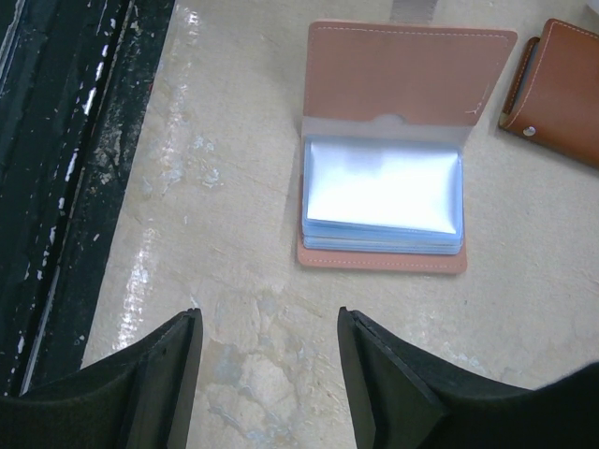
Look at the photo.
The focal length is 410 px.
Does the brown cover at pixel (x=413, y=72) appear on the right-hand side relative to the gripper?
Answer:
yep
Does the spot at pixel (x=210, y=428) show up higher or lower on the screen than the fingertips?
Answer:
The spot at pixel (x=210, y=428) is lower in the picture.
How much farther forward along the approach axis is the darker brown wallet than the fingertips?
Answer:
0.148 m.
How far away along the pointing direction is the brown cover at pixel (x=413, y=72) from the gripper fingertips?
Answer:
About 0.157 m along the axis.
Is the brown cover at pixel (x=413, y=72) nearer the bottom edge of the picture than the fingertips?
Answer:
Nope.
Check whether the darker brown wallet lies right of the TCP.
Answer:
yep
